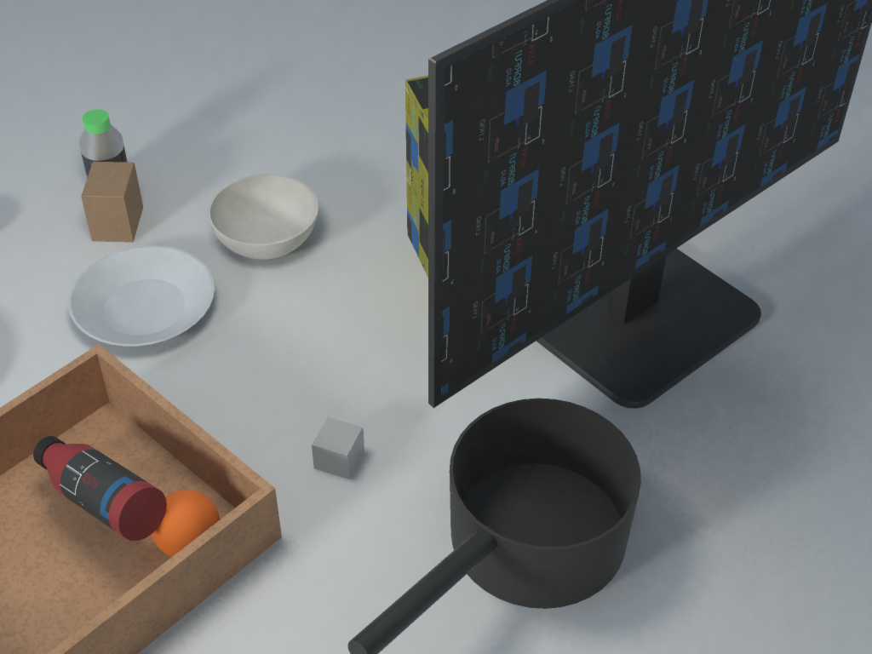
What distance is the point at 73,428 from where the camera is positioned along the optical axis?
1.314 metres

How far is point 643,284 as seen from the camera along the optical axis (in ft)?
4.555

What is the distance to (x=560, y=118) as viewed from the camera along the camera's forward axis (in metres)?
1.091

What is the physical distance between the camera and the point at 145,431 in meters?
1.310

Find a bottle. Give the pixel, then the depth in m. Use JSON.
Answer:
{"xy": [102, 487], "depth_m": 1.150}

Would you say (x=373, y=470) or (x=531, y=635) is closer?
(x=531, y=635)

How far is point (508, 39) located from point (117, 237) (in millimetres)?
680

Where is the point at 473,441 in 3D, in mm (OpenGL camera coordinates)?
(35, -107, -1218)

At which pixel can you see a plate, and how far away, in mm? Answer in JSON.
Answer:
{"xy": [140, 295], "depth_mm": 1446}

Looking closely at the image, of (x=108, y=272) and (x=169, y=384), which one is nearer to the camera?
(x=169, y=384)

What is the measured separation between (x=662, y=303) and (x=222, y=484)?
521 millimetres

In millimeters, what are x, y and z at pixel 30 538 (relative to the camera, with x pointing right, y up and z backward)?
(-378, -197, -1221)

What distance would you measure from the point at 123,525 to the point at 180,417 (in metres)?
0.133

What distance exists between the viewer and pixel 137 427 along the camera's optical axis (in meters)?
1.315

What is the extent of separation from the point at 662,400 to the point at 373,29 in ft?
2.479

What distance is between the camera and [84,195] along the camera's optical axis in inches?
57.71

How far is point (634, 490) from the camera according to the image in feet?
3.838

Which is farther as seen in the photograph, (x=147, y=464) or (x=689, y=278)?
(x=689, y=278)

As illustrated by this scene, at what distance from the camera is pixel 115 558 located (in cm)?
120.6
